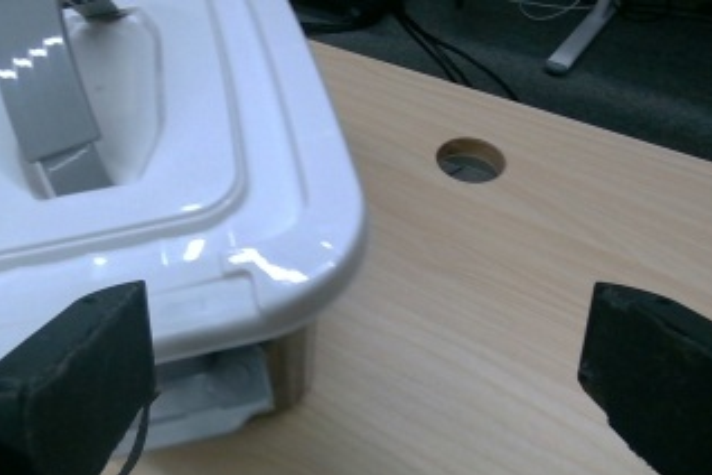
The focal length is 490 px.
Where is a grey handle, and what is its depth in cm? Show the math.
Pixel: (43, 101)
Edges: (4, 107), (79, 84)
Apparent size = √((79 - 4)² + (107 - 84)²) = 78 px
Actual size ≈ 2.3 cm
Depth = focal length × actual size / apparent size = 490 × 2.3 / 78 = 14.4 cm
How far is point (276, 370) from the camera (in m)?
0.215
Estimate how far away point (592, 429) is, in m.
0.235
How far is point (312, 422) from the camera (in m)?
0.242
